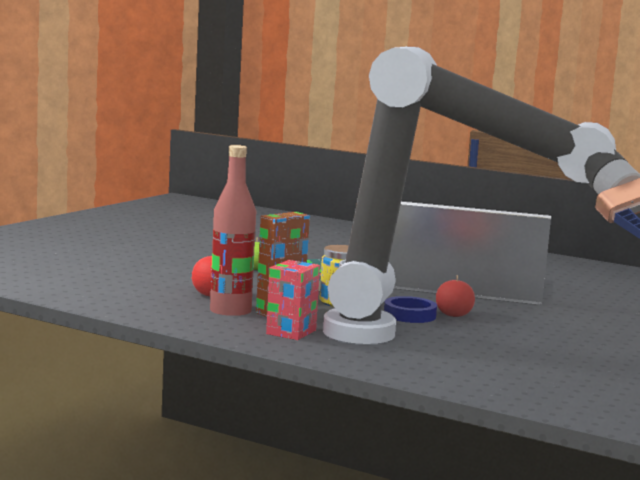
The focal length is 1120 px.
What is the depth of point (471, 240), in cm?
216.4
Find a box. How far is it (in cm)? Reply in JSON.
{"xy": [292, 299], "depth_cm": 187.8}
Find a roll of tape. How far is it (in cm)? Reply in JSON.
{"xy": [411, 309], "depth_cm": 203.5}
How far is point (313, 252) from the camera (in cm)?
256.6
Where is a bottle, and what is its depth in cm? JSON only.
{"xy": [233, 242], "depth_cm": 198.4}
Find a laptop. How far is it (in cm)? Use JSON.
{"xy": [471, 251], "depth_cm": 217.8}
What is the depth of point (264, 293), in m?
2.012
